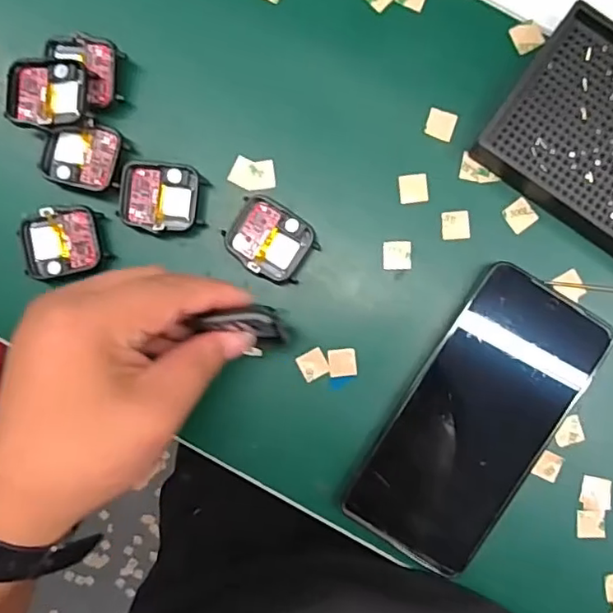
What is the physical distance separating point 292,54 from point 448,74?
0.088m

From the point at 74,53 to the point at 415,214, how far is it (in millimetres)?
209

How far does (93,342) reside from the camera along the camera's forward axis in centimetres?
23.3

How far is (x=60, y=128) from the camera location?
325 millimetres

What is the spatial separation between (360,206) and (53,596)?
35.6 centimetres

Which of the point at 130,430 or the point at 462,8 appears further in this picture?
the point at 462,8

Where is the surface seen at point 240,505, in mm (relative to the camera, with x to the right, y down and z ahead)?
(-56, 170, 485)

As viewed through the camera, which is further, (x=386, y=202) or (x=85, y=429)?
(x=386, y=202)

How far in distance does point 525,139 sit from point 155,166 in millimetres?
202

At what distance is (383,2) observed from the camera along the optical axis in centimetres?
32.9

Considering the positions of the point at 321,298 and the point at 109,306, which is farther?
the point at 321,298

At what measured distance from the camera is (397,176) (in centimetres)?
32.5

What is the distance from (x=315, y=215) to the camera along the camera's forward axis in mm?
331

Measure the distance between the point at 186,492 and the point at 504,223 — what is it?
1.200 ft

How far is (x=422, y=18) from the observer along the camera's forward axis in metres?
0.327

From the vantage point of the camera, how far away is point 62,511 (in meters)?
0.241

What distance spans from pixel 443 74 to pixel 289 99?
0.087m

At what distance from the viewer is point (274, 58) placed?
334 millimetres

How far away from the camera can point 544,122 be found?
12.04 inches

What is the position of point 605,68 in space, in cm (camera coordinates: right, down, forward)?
(15.8, -12.6, 30.3)

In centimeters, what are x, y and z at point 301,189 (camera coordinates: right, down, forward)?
(-0.3, -6.6, 33.1)
